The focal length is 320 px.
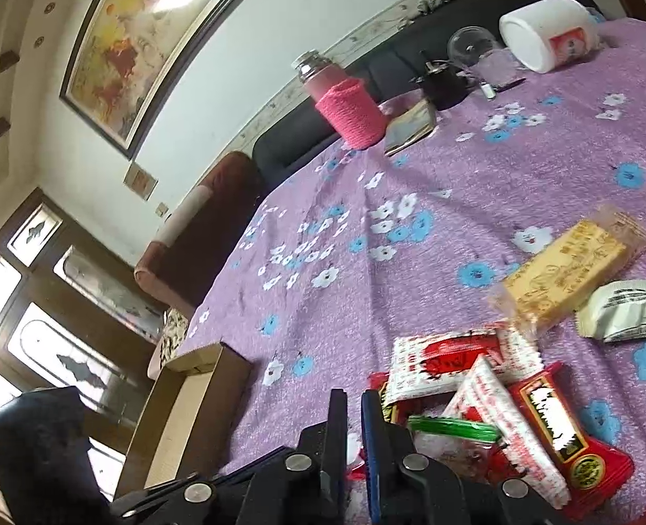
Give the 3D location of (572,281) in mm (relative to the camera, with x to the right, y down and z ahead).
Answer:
(114, 4, 116)

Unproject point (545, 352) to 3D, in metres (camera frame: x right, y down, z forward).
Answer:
(0.099, 0.037, 0.115)

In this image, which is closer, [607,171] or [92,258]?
[607,171]

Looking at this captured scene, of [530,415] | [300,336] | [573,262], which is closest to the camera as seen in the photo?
[530,415]

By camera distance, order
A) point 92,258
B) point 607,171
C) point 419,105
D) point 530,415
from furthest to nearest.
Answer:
point 92,258 > point 419,105 > point 607,171 > point 530,415

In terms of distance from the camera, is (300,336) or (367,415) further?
(300,336)

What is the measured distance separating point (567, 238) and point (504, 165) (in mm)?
113

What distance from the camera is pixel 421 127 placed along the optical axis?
377 millimetres

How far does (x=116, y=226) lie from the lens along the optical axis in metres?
2.83

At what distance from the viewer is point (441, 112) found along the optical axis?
0.39 meters

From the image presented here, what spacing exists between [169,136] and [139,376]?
225.4cm

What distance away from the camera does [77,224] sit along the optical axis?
276.5cm

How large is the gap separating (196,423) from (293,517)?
0.712 feet

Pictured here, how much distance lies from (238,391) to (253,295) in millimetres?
148

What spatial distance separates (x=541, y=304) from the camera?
122 mm

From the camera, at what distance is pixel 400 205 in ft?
0.90

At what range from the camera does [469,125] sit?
0.31 meters

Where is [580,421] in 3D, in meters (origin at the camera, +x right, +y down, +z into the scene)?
(0.098, 0.057, 0.082)

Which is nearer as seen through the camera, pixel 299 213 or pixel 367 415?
pixel 367 415

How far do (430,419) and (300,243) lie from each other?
32.6cm

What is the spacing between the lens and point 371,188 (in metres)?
0.34

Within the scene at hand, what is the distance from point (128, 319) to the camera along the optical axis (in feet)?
9.48

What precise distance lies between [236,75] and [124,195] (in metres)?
1.59
